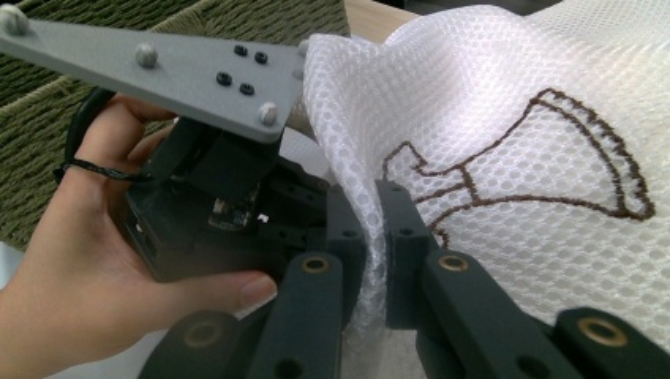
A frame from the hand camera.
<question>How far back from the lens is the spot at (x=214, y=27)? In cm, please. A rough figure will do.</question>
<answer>The camera sees the spot at (x=214, y=27) at a depth of 30 cm.</answer>
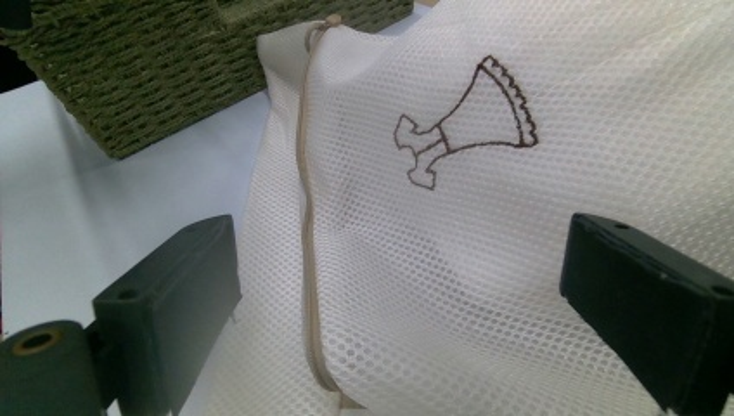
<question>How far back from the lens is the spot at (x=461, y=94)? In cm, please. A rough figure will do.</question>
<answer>The camera sees the spot at (x=461, y=94) at a depth of 20 cm.</answer>
